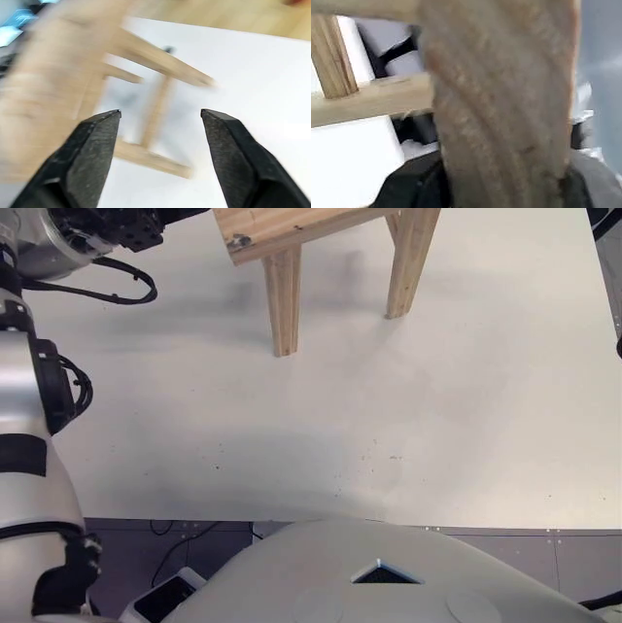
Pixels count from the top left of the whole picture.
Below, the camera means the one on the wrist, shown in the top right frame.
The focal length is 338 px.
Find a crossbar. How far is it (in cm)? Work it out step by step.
Position in the image: (331, 53)
Opposite edges: (313, 58), (345, 47)
Size in pixels = sqrt((345 - 313)**2 + (58 - 47)**2) = 34 px
Actual size ~ 2.2 cm
Depth = focal length * actual size / size in pixels = 338 * 2.2 / 34 = 21.9 cm
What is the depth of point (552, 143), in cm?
7.6
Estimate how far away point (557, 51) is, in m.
0.069
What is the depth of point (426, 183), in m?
0.073
